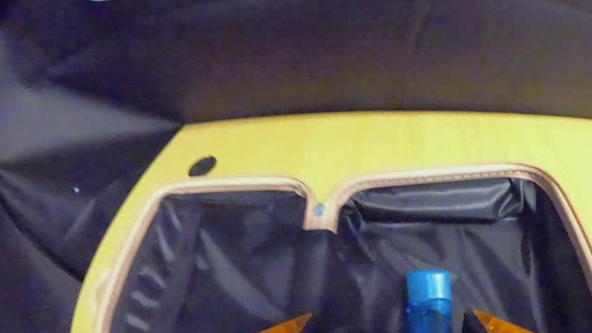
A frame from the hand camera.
Please report the distance between the lens and the suitcase at (446, 173). [cm] Round it.
Answer: 26
I need the actual distance from the suitcase at (446, 173) to pixel (437, 297), not the on-screen one. [cm] Round it.
Answer: 13
What depth would a depth sensor at the camera report for pixel (350, 85) (cm)? Round it.
Answer: 42
Pixel (155, 170) vs pixel (437, 297): is the first one nearer the camera? Return a boolean.
Answer: false
Tell me by how much pixel (158, 269) is farther from the camera than pixel (522, 309). [cm] Round it.
Answer: 12
